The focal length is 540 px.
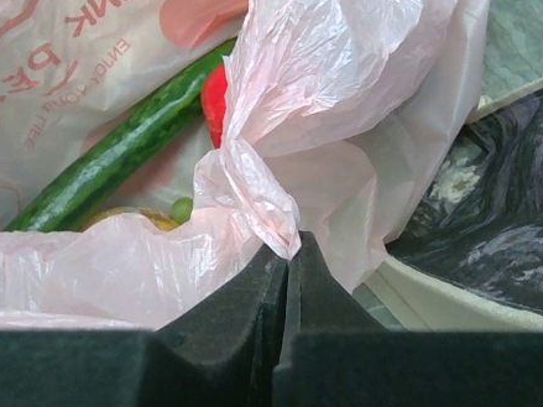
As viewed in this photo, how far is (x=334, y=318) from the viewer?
0.279 feet

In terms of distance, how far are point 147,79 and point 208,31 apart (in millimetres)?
50

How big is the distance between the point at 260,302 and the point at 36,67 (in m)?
0.240

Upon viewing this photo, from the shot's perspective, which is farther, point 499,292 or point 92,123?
point 92,123

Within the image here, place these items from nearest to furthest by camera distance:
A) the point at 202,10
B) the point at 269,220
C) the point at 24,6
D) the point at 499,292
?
the point at 269,220 → the point at 499,292 → the point at 24,6 → the point at 202,10

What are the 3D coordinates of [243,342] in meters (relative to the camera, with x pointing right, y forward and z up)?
(-0.004, 0.072, -0.018)

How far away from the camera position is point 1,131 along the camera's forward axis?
0.940 ft

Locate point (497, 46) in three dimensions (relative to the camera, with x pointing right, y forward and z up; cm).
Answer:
(17.1, 38.6, 11.8)

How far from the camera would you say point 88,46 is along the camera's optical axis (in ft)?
0.989

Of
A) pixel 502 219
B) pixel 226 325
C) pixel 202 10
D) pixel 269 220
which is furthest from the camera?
pixel 202 10

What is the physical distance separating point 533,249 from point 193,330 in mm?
183

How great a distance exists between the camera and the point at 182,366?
4.2 cm

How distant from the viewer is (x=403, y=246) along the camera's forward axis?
12.99 inches

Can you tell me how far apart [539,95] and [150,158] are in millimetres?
247

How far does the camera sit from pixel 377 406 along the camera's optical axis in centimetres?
3.1

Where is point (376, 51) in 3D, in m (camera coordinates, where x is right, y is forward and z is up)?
(0.030, 0.151, 0.044)

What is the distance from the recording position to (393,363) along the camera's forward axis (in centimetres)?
3.2

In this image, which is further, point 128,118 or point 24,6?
point 128,118

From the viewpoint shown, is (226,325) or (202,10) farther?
(202,10)

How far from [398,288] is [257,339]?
32.7cm

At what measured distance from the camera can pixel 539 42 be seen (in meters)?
0.387

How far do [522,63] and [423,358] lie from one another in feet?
1.364

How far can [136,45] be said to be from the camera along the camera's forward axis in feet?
1.061
